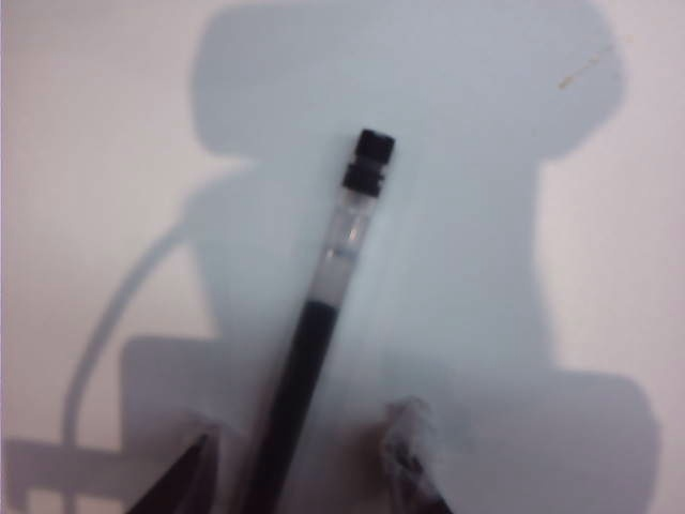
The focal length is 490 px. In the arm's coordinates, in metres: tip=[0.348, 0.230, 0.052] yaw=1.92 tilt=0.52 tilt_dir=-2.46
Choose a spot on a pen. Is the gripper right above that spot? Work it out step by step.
Pen: pixel (322, 322)
Spot straight below the gripper: (312, 430)
Offset right in the picture ≈ 0.002 m
Offset up in the picture ≈ 0.023 m
Picture right, in the arm's axes = (cos(yaw), sin(yaw)) = (cos(1.92), sin(1.92)) = (-0.342, 0.940)
Picture up, in the arm's axes = (-sin(yaw), cos(yaw)) = (-0.940, -0.342)
Move = offset right × picture right + offset up × picture up = 0.002 × (-0.342, 0.940) + 0.023 × (-0.940, -0.342) = (-0.022, -0.006) m
New position = tip + move = (0.348, 0.230) + (-0.022, -0.006) = (0.326, 0.224) m
Length of the move = √((-0.022)² + (-0.006)²) = 0.023 m
Lined up (within 0.02 m)? 0.023 ≥ 0.02, so no
